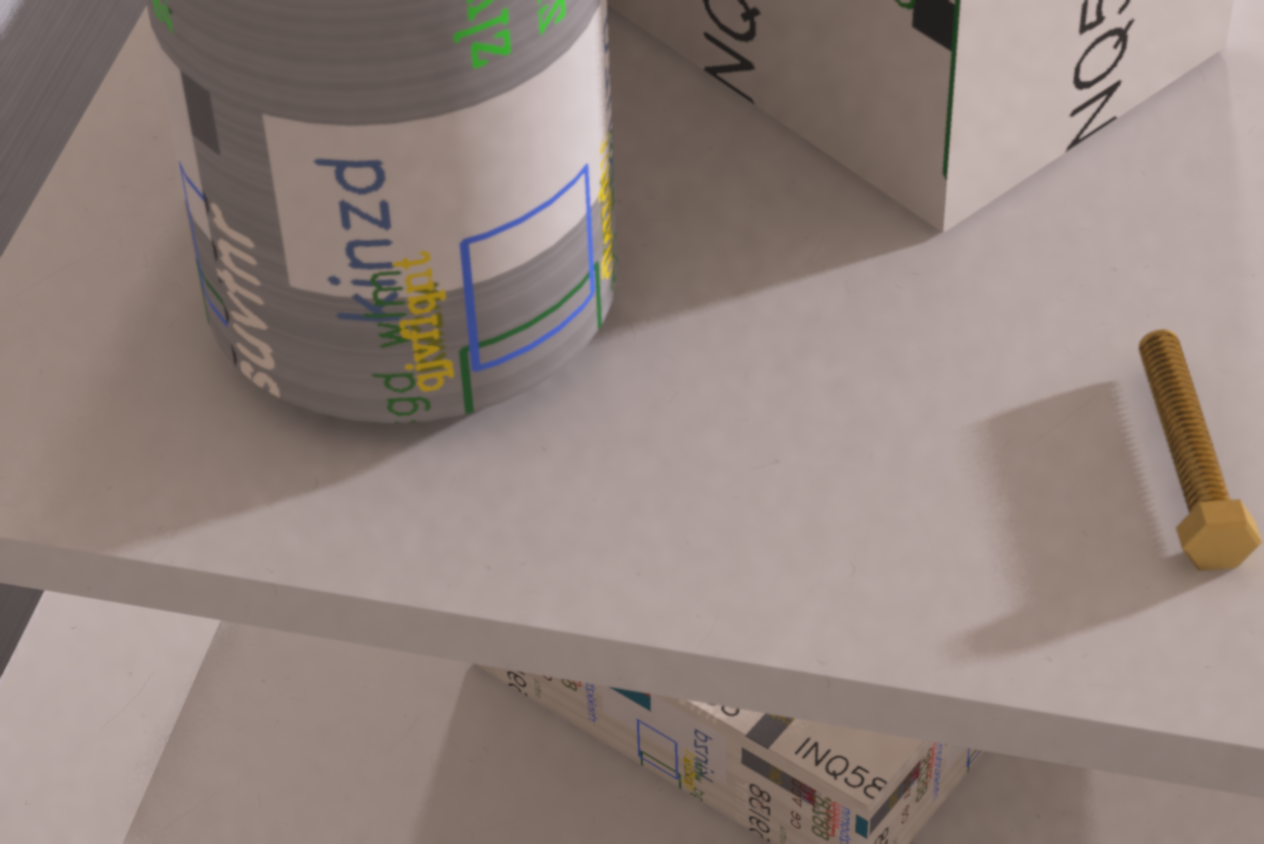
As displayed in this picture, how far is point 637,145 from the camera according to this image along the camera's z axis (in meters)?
0.427

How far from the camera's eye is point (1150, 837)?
0.501m

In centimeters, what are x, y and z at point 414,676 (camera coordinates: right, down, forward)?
(-4.3, 5.0, 53.1)

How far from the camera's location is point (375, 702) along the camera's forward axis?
1.730ft

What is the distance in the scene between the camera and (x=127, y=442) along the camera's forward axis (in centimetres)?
38.6

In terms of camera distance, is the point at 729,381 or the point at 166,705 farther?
the point at 166,705

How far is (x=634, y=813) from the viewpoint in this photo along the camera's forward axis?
0.507 m

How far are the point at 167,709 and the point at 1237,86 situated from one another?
0.380 metres

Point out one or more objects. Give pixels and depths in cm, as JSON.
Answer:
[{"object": "bolt", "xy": [1195, 462], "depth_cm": 36.8}]

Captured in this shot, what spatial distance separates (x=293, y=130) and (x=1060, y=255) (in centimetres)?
12.6

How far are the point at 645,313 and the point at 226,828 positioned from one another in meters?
0.161

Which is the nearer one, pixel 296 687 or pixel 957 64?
pixel 957 64

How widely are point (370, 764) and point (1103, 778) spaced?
0.454 feet

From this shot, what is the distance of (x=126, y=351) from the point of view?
0.398 meters

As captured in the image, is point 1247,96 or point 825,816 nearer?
point 1247,96

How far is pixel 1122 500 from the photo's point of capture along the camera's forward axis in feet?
1.224

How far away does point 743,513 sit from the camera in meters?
0.373

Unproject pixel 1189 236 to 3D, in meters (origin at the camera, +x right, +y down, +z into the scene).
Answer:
(0.084, -0.028, 0.410)
